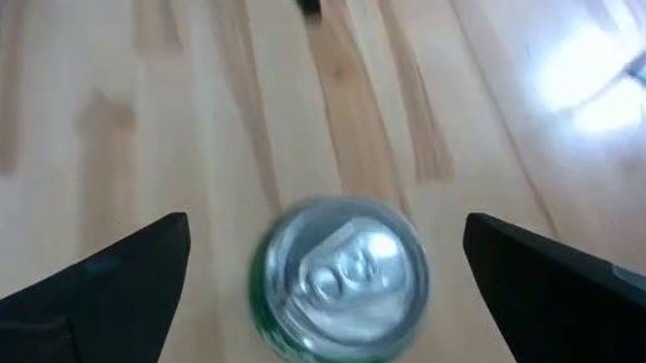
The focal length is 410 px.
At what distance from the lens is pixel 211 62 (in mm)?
304

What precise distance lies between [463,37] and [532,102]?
81 millimetres

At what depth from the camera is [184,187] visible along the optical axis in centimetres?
26.2

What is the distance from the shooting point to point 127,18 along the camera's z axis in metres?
0.31

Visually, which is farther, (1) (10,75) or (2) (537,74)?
(2) (537,74)

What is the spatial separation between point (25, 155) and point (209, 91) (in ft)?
0.41

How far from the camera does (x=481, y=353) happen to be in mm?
258

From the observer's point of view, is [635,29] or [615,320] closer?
[615,320]

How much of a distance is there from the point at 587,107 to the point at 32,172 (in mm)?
424

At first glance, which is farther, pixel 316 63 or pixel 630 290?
pixel 316 63

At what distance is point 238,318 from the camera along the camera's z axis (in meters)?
0.24

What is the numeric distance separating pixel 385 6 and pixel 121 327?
1.148 ft

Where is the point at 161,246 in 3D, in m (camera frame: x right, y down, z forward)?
(-0.035, 0.014, 0.087)

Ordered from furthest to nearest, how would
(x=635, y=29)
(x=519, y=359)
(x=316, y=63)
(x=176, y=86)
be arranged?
(x=635, y=29) → (x=316, y=63) → (x=176, y=86) → (x=519, y=359)

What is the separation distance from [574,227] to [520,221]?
4.2 centimetres

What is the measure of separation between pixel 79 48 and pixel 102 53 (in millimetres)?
17

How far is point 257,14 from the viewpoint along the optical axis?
33.0 cm

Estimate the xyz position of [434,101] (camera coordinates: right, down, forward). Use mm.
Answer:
(87, -64, 326)

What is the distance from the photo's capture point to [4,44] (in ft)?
0.91

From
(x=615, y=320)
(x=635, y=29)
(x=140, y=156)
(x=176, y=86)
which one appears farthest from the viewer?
(x=635, y=29)

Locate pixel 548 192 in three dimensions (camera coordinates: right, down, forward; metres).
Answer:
(0.167, 0.008, 0.312)

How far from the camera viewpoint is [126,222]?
0.809ft

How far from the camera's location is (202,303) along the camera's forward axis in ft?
0.78
